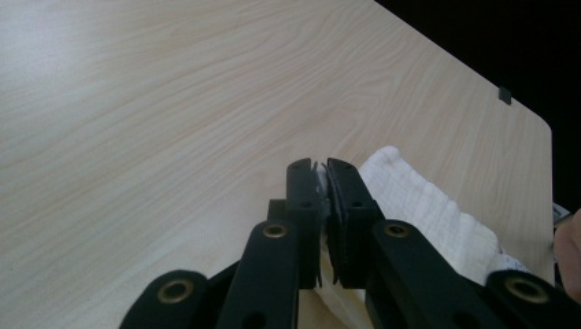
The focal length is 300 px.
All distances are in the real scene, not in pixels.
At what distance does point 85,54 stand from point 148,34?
59 millimetres

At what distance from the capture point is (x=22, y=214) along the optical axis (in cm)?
16.0

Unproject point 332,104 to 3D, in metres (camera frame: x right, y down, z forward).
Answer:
(0.043, -0.062, 0.307)

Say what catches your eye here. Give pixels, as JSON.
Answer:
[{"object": "cloth", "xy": [425, 206]}]

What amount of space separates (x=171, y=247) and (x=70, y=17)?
22.6 centimetres

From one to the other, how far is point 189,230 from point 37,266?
75mm

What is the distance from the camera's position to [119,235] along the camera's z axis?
0.171 m

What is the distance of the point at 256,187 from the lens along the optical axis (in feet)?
0.722

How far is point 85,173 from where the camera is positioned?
0.603ft

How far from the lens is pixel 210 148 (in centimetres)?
22.6

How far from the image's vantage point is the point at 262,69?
0.992ft

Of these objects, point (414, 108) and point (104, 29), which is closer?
point (104, 29)

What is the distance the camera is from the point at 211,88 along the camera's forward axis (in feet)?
0.863

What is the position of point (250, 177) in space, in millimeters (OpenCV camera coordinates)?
(-30, 9, 223)

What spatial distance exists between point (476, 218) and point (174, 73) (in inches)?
12.16

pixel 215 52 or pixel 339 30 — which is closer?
pixel 215 52

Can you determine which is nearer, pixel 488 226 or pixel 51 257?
pixel 51 257

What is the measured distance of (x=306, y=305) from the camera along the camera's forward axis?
0.184 m
